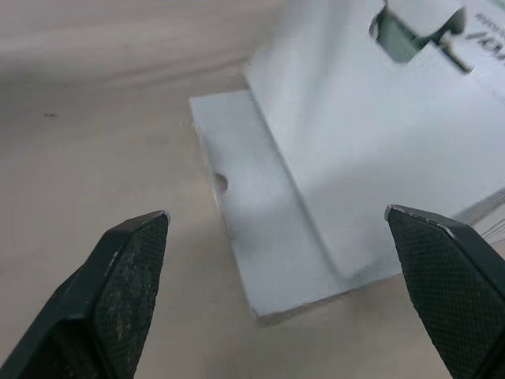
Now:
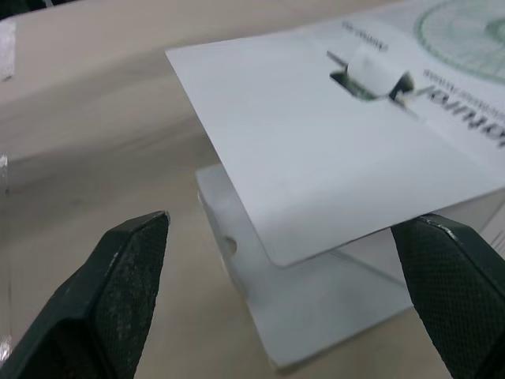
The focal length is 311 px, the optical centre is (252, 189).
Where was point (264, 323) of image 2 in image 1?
[250, 270]
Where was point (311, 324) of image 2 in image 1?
[299, 277]
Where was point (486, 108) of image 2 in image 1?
out of view
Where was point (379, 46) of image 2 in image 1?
out of view
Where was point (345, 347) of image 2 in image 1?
[332, 305]
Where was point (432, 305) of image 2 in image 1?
on the gripper
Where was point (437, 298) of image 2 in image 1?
on the gripper
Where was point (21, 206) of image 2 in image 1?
out of view
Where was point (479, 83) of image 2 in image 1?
out of view
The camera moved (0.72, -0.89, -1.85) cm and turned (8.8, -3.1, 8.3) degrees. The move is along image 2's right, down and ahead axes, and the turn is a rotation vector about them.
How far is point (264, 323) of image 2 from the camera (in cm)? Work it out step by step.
In image 1: (250, 270)
Lens distortion: small
With the camera's turn undone = (250, 270) rotated by (-8.8, 3.1, -8.3) degrees = (283, 322)
Parallax in x = 283 - 264 = 19 px
Pixels from centre = 283 - 252 = 31 px
Depth = (focal length × move right - pixels from centre × move ahead) / parallax = (311 × 0.72 - 31 × (-1.85)) / 19 = (223.92 - (-57.35)) / 19 = 281.27 / 19 = 14.8 cm
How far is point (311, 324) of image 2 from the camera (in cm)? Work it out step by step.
In image 1: (299, 277)
Lens distortion: small
With the camera's turn undone = (299, 277) rotated by (-8.8, 3.1, -8.3) degrees = (336, 323)
Parallax in x = 336 - 311 = 25 px
Pixels from centre = 336 - 252 = 84 px
Depth = (focal length × move right - pixels from centre × move ahead) / parallax = (311 × 0.72 - 84 × (-1.85)) / 25 = (223.92 - (-155.4)) / 25 = 379.32 / 25 = 15.2 cm
